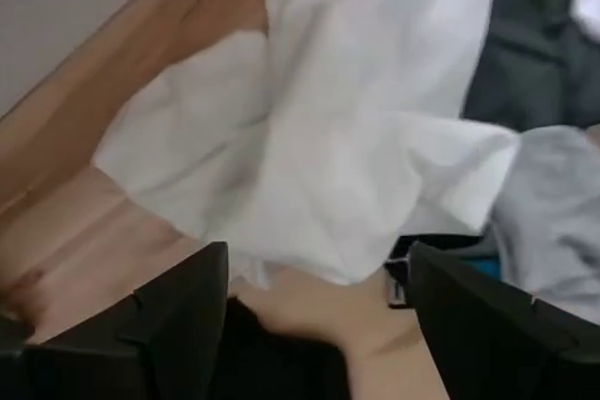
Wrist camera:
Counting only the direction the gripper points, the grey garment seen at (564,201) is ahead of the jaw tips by 118 millimeters.
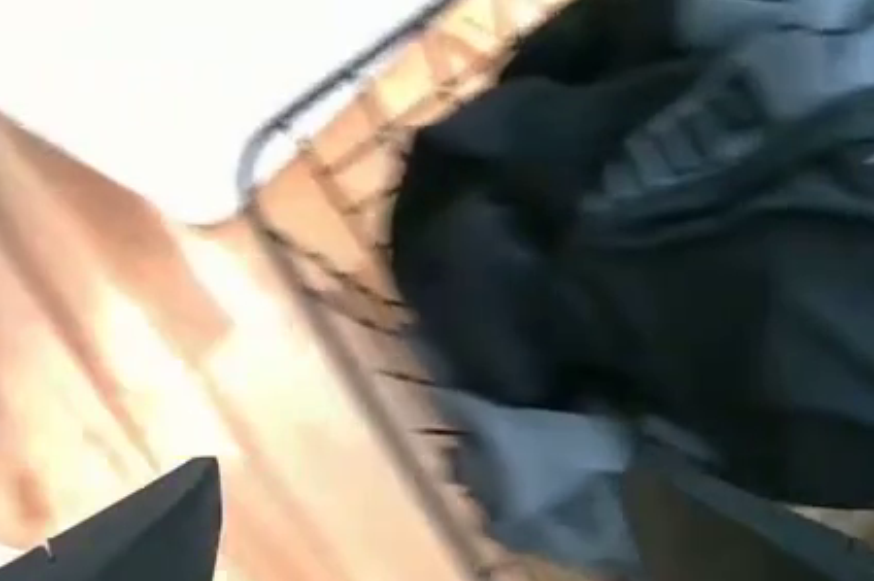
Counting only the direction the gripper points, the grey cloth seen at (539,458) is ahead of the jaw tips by 79 millimeters.
